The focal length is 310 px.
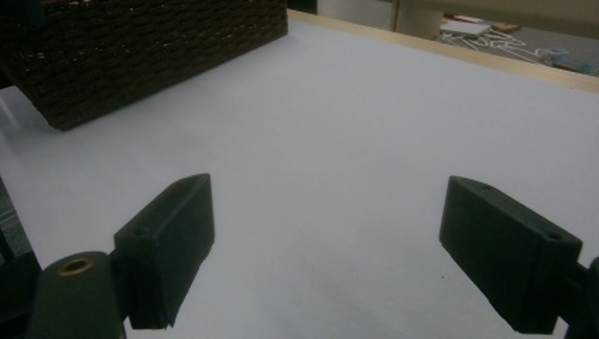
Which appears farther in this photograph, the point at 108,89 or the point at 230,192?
the point at 108,89

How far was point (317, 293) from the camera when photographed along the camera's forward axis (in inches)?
7.76

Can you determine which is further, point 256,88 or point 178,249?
point 256,88

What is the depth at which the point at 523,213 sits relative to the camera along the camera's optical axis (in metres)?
0.073

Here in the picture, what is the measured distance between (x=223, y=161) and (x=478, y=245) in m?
0.247

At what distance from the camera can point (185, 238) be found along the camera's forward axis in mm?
79

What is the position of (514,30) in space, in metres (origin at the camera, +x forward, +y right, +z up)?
(2.011, 1.426, 0.920)

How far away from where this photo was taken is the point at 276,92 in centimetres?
38.7

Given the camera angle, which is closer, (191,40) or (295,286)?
(295,286)

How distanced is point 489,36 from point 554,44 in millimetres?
361

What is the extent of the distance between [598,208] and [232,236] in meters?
0.278

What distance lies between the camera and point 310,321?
0.185 m

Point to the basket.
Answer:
[141, 48]

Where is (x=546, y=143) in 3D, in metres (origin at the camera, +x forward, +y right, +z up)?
(0.287, 0.233, 0.025)

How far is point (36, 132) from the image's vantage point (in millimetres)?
358

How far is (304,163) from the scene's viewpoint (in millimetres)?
287

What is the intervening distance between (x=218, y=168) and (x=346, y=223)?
0.132 meters

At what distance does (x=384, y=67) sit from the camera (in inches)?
16.46
